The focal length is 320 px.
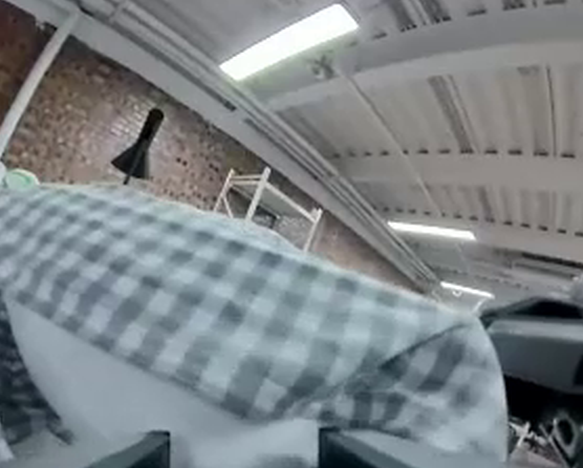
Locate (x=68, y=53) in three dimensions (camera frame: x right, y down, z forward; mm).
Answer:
(-1864, -1662, 2219)

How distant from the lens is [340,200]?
4756mm

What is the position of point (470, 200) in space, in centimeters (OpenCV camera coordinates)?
(238.1, -48.0, 409.7)

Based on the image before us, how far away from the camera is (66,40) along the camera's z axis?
2.188 metres

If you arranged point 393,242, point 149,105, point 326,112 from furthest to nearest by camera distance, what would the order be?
1. point 393,242
2. point 326,112
3. point 149,105

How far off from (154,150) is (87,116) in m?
0.702

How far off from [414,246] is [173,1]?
5.024 metres

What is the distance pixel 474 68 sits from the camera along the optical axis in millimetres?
1874

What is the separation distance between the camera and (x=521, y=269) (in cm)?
463.6

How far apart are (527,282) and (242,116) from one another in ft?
16.410

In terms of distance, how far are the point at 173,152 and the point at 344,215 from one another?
2.782 m

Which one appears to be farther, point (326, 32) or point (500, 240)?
point (500, 240)

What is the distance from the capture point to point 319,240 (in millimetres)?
4624

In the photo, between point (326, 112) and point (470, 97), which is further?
point (326, 112)

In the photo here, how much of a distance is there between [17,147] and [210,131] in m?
1.894

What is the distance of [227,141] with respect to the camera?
11.357 ft

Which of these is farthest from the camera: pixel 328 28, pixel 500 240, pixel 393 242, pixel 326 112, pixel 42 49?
pixel 393 242

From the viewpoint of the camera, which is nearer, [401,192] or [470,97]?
[470,97]

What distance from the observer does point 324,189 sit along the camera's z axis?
180.22 inches

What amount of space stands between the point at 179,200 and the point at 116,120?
3.242 ft

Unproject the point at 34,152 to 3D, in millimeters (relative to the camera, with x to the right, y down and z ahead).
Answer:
(-2090, -757, 2120)

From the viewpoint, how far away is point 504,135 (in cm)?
277.0

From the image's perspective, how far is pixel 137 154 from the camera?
876mm
